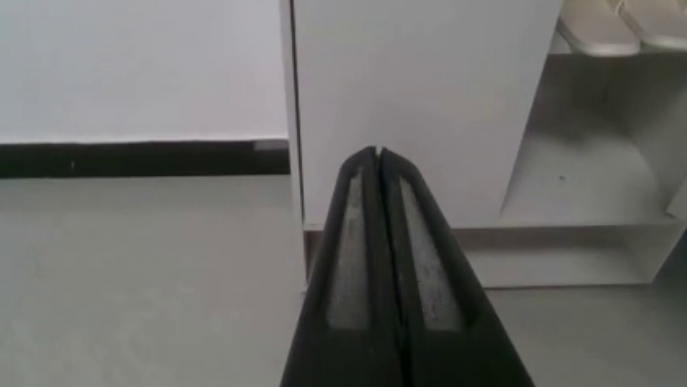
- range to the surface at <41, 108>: 33.7 inches.
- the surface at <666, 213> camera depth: 28.0 inches.
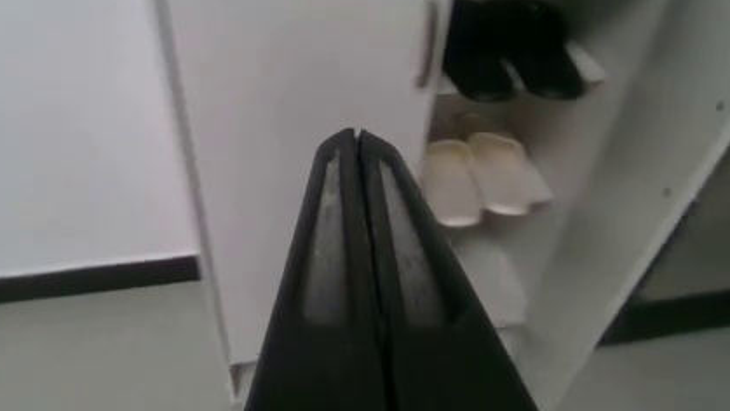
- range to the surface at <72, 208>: 36.4 inches.
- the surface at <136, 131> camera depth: 33.2 inches.
